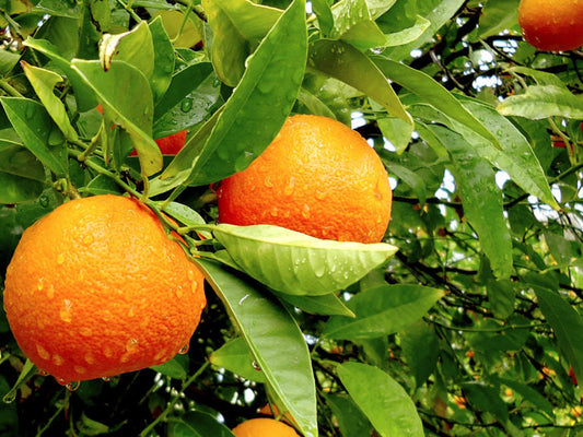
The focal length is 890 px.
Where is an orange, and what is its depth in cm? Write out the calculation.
Position in the image: (313, 185)
Endpoints: (221, 182), (389, 187)
Size in pixels = sqrt((389 - 221)^2 + (187 - 182)^2) = 168 px
True size: about 7.5 cm
Distance from the camera = focal length * true size / size in pixels = 890 * 7.5 / 168 = 39.7 cm
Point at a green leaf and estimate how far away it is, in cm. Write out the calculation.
Position in the image: (300, 259)
Endpoints: (214, 235), (381, 263)
Size in pixels = sqrt((381 - 214)^2 + (263 - 235)^2) = 169 px
True size: about 6.3 cm
Distance from the camera = focal length * true size / size in pixels = 890 * 6.3 / 169 = 33.2 cm
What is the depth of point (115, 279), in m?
0.347
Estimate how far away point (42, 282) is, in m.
0.346
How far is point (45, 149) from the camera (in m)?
0.367
